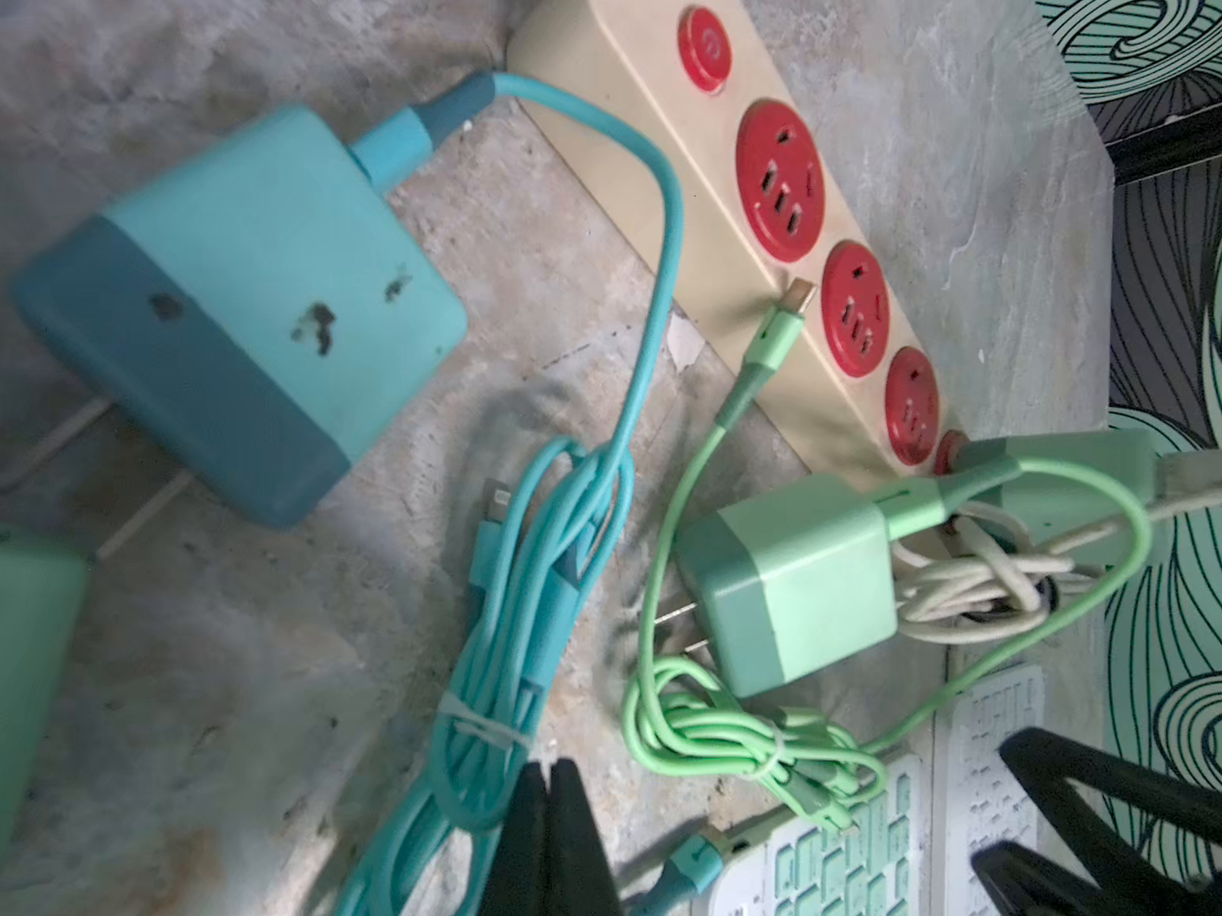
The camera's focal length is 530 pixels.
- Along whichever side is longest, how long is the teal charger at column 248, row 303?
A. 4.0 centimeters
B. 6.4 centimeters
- B
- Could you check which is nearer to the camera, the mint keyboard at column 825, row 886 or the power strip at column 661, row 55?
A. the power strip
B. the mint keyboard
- A
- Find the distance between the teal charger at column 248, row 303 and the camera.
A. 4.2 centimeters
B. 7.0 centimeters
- B
